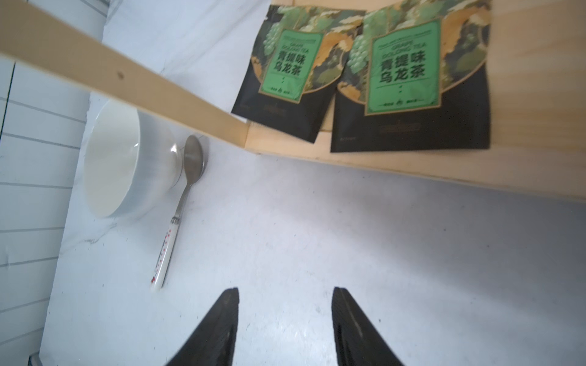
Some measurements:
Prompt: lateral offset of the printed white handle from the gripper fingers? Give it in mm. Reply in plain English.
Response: That's 139 mm to the left.

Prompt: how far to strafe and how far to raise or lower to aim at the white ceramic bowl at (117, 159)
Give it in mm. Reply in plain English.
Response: Slide 196 mm to the left and 6 mm up.

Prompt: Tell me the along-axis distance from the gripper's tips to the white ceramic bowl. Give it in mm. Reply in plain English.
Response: It's 159 mm.

